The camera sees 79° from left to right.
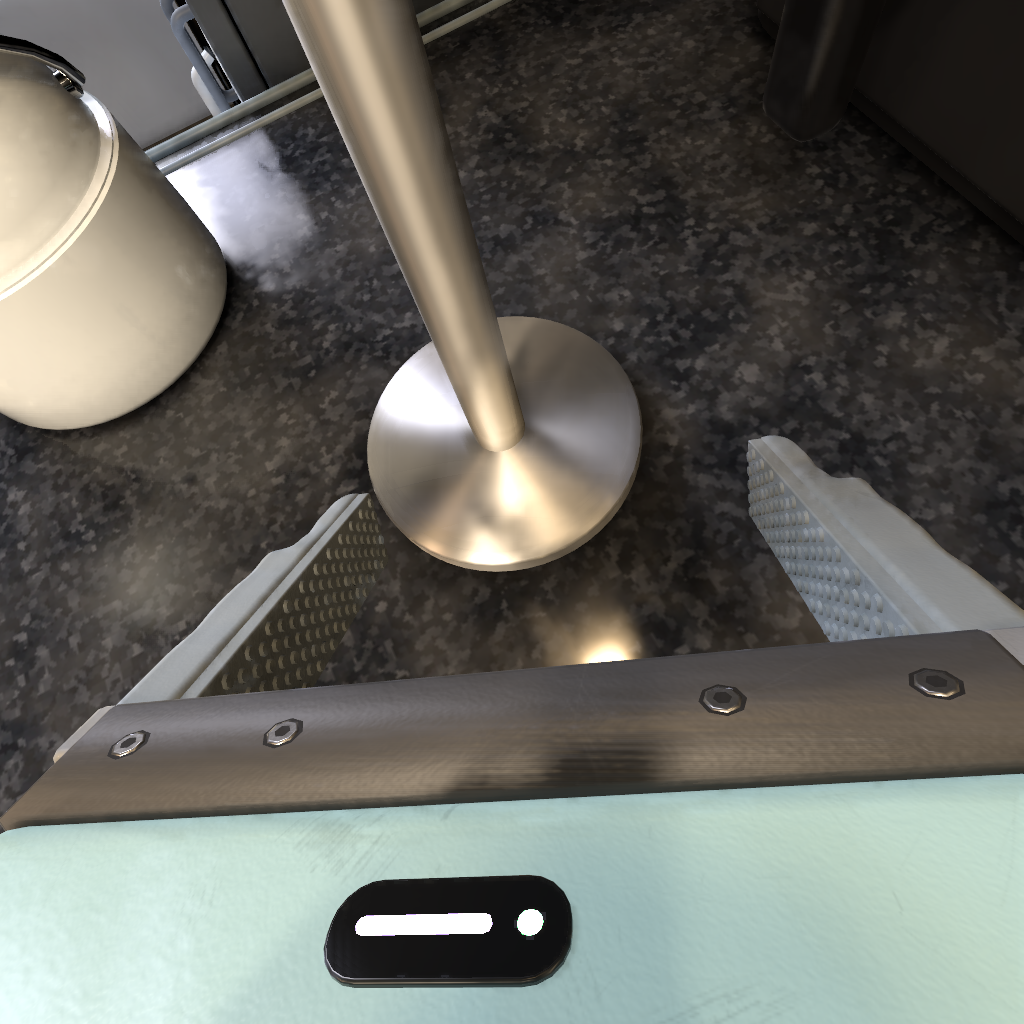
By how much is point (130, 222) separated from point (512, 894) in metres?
0.32

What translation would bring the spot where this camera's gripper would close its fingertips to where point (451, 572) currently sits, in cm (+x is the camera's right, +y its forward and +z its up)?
(-3.9, 8.1, -2.8)

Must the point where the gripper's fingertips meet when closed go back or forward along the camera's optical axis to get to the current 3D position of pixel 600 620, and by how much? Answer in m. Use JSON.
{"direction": "forward", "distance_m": 0.064}

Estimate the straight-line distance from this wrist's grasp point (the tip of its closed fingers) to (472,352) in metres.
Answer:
0.06

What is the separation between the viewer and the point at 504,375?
22.4 centimetres

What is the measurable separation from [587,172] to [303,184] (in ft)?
0.55

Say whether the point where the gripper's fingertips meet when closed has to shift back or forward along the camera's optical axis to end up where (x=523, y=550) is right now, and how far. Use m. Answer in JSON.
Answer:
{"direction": "forward", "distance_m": 0.066}

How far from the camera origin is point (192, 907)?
0.173 ft

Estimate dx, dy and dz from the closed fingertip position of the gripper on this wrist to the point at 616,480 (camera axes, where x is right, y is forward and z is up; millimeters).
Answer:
(30, 70, 11)

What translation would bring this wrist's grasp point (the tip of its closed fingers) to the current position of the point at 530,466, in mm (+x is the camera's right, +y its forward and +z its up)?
(-5, 78, 17)

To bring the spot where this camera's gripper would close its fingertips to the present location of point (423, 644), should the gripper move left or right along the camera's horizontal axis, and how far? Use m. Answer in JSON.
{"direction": "left", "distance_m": 0.050}

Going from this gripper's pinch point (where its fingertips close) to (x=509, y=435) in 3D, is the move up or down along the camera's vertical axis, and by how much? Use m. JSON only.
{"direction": "up", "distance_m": 0.030}

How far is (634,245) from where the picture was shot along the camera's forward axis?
0.31 metres

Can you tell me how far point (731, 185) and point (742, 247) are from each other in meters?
0.04

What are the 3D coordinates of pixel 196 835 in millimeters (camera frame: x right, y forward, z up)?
(-31, 60, -32)

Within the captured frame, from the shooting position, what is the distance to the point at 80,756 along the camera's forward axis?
7.6 centimetres

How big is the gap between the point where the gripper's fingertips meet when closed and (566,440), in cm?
8.5

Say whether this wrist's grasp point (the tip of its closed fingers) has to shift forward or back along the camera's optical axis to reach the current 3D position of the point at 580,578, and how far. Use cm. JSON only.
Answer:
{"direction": "forward", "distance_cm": 7.1}

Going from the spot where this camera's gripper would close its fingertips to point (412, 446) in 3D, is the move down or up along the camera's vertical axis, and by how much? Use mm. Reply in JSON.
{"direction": "up", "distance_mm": 27}

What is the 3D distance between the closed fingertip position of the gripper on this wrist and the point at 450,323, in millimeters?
63
